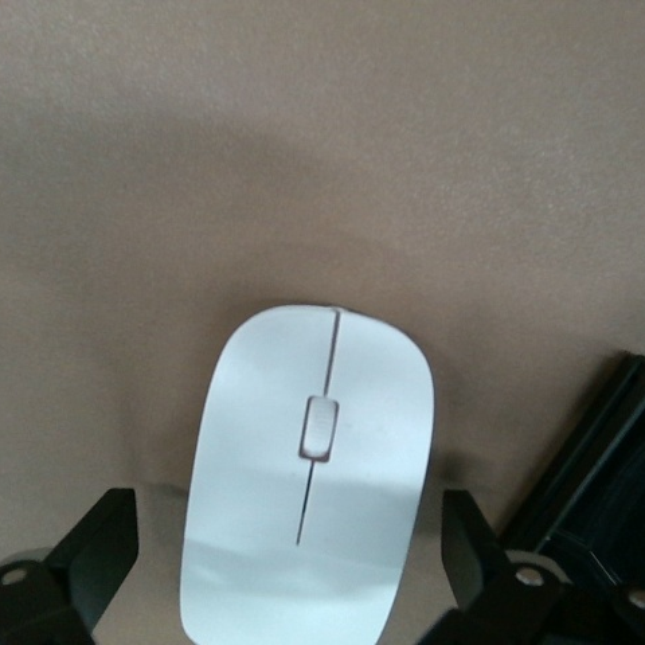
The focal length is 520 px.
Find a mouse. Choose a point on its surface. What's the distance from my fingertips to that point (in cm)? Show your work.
Where the fingertips would meet: pixel (290, 525), depth ≈ 16.4 cm
Mouse: pixel (313, 444), depth ≈ 12.2 cm
Forward = object depth − fingertip depth = 12.2 − 16.4 = -4.2 cm
Right of the fingertips ≈ 0.8 cm
Down from the fingertips ≈ -3.5 cm
Distance = √(forward² + right² + down²) = √((-4.2)² + 0.8² + (-3.5)²) = 5.5 cm
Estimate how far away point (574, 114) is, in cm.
12.3
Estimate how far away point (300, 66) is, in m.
0.122
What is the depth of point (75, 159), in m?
0.127
